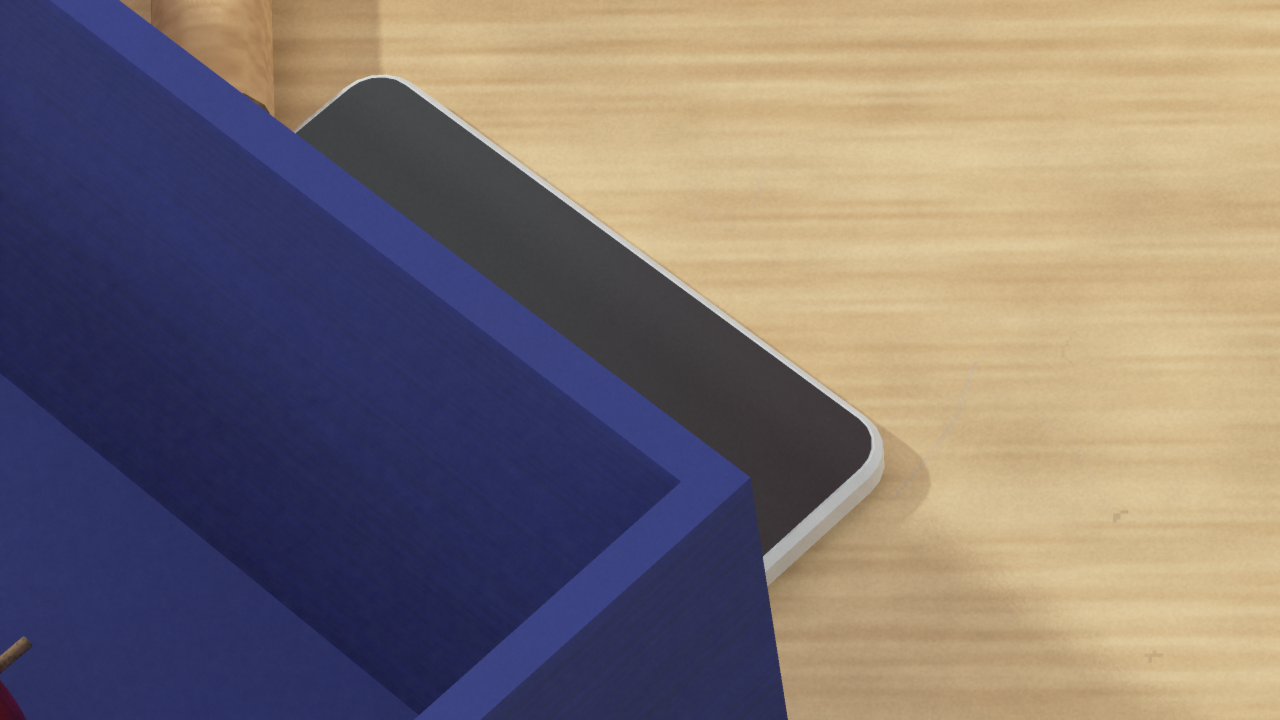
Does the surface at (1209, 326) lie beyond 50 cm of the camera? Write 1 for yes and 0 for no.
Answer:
1
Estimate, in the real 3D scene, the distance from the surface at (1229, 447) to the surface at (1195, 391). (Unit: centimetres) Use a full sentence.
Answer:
In the real scene, the surface at (1229, 447) and the surface at (1195, 391) are separated by 1.5 cm, point to point.
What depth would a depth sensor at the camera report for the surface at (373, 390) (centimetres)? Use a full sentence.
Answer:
Along the camera's viewing axis, the surface at (373, 390) is 95.0 cm out.
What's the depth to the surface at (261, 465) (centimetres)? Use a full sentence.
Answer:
In this image, the depth of the surface at (261, 465) is roughly 102.2 cm.
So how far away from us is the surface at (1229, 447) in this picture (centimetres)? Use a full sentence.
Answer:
From the lens, the surface at (1229, 447) is about 107.0 cm away.
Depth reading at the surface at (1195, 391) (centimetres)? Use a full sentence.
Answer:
The surface at (1195, 391) has a depth from the camera of 107.8 cm.
